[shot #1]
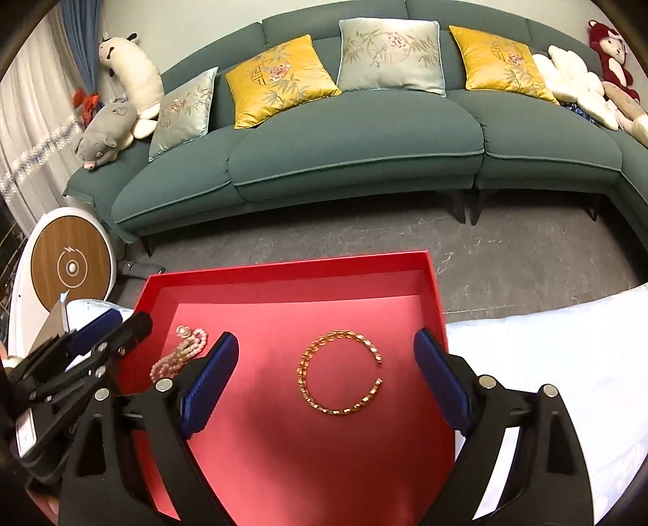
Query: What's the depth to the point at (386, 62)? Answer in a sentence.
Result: The point at (386, 62) is at a depth of 0.667 meters.
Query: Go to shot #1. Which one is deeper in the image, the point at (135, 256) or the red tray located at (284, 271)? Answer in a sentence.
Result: Of the red tray located at (284, 271) and the point at (135, 256), the camera is farther from the point at (135, 256).
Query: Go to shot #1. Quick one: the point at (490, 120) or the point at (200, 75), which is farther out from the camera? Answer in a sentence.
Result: As for the point at (200, 75) and the point at (490, 120), the farther away is the point at (200, 75).
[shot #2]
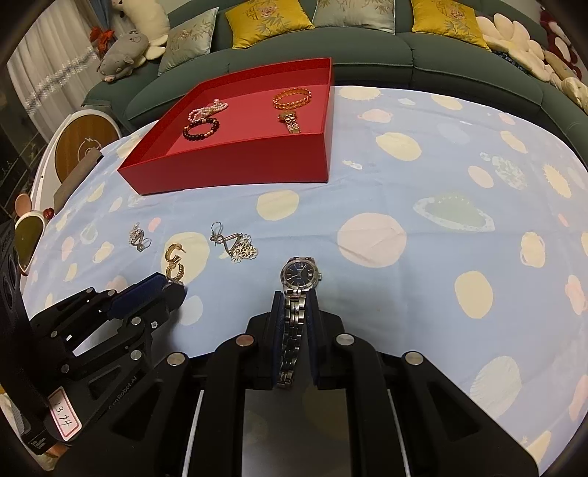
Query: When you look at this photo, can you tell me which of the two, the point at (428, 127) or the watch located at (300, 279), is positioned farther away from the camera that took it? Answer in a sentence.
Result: Comparing the watch located at (300, 279) and the point at (428, 127), the more distant object is the point at (428, 127).
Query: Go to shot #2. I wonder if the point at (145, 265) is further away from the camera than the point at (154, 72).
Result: no
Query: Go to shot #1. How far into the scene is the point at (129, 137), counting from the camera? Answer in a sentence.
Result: The estimated depth of the point at (129, 137) from the camera is 0.847 meters.
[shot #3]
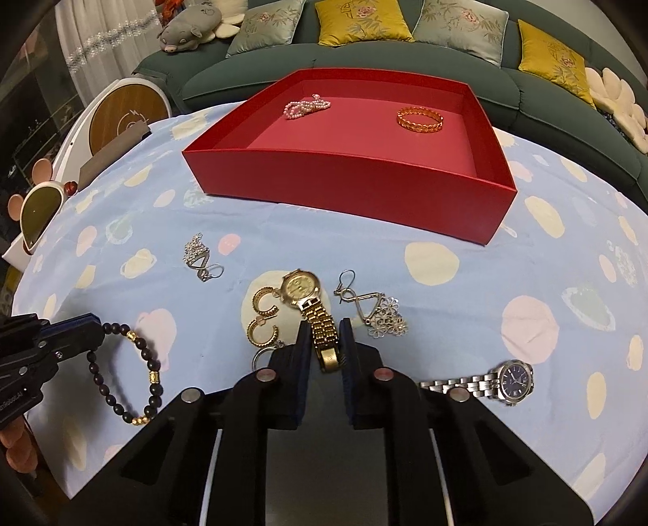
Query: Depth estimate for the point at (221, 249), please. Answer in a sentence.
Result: The point at (221, 249) is at a depth of 0.168 meters.
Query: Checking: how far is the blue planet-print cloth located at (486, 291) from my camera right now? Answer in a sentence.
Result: The depth of the blue planet-print cloth located at (486, 291) is 0.126 meters.
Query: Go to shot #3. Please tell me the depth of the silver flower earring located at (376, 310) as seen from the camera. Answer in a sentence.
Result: The z-distance from the camera to the silver flower earring located at (376, 310) is 0.130 meters.
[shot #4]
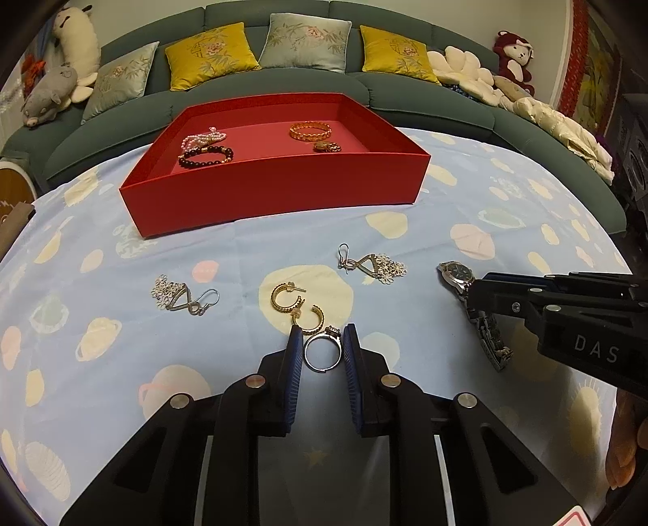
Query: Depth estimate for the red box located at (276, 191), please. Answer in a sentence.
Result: Relative to the camera, the red box located at (276, 191) sits at a depth of 0.170 meters.
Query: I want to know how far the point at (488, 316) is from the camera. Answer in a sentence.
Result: Seen from the camera, the point at (488, 316) lies at a depth of 0.132 meters.
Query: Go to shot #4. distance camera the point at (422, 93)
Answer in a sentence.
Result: Along the camera's viewing axis, the point at (422, 93) is 0.778 meters out.
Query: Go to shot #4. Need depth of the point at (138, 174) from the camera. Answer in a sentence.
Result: The z-distance from the camera to the point at (138, 174) is 0.153 meters.
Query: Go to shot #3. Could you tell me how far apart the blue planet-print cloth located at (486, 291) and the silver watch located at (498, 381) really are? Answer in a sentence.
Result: distance from the blue planet-print cloth located at (486, 291) to the silver watch located at (498, 381) is roughly 0.054 meters
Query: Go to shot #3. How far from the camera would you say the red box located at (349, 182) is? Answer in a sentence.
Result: The red box located at (349, 182) appears at a camera distance of 0.145 meters.
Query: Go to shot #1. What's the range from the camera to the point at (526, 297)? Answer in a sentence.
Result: The point at (526, 297) sits 0.515 meters from the camera.
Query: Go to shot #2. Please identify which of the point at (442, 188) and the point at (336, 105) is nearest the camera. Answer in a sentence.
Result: Looking at the point at (442, 188) and the point at (336, 105), what sits nearer the lens is the point at (442, 188).
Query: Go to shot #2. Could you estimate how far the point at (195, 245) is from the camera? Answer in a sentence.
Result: The camera sees the point at (195, 245) at a depth of 0.178 meters.
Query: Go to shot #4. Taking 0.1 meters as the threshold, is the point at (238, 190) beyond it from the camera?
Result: yes
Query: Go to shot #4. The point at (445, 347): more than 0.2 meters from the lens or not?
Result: no
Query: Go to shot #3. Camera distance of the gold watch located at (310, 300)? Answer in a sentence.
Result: The range from the camera to the gold watch located at (310, 300) is 0.134 meters.
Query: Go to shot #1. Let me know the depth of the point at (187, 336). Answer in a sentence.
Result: The point at (187, 336) lies at roughly 0.193 meters from the camera.
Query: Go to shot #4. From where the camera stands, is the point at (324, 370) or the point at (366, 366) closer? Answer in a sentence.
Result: Depth-wise, of the point at (324, 370) and the point at (366, 366), the nearer is the point at (366, 366).
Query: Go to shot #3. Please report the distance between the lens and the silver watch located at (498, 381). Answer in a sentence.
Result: The depth of the silver watch located at (498, 381) is 0.094 meters.
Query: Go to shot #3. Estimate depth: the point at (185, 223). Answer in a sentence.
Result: The point at (185, 223) lies at roughly 0.191 meters from the camera.
